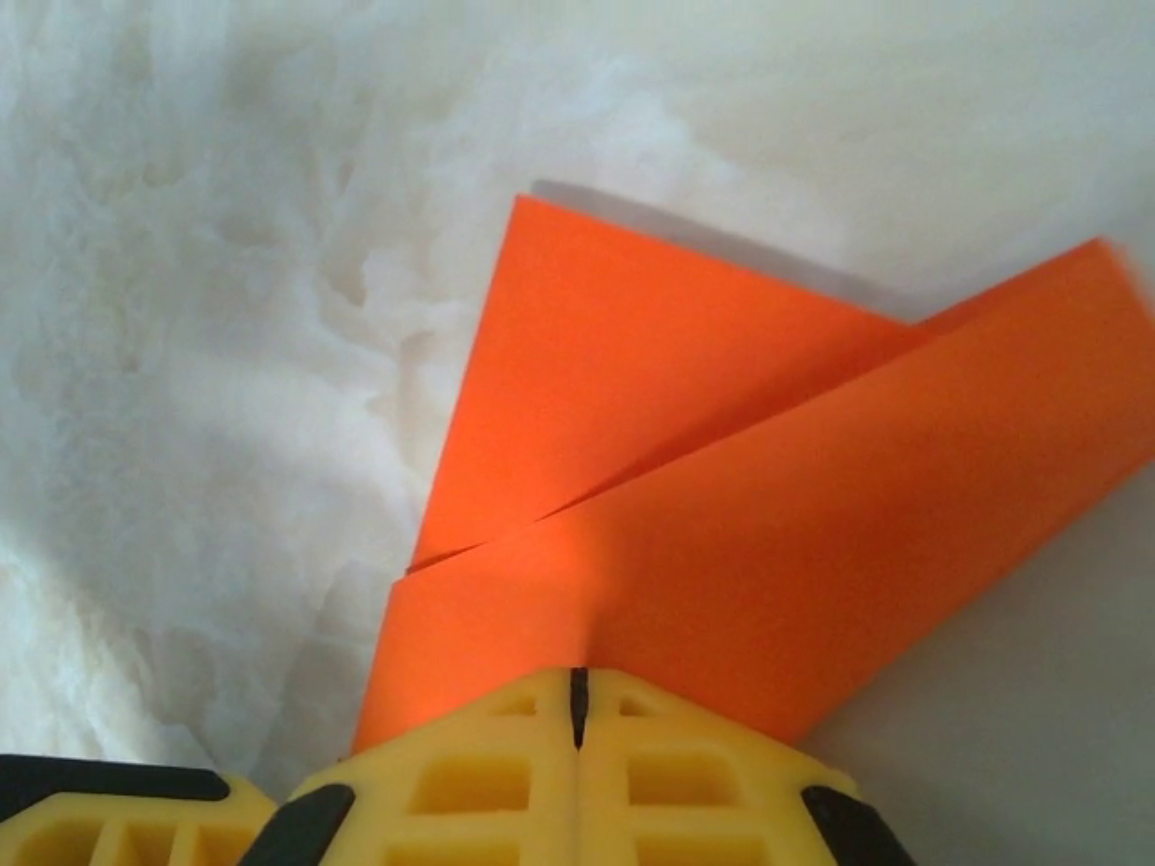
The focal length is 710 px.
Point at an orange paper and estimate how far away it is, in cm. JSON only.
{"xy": [724, 482], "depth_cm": 8.2}
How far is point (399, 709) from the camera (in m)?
0.118
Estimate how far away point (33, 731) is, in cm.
22.3
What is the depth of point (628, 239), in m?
0.089
